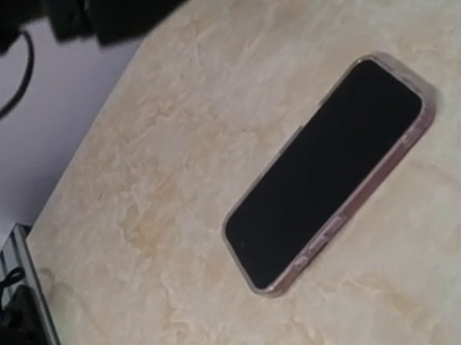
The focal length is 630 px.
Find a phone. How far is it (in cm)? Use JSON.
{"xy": [375, 112], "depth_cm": 35.0}
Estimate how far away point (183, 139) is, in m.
0.52
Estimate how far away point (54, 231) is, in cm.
65.4
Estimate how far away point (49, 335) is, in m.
0.57
